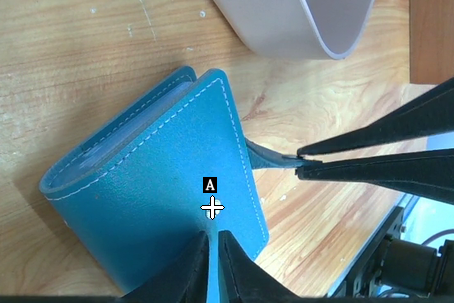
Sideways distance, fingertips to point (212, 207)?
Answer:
Measured left/right from the fingertips, point (212, 207) sits 1 mm to the right.
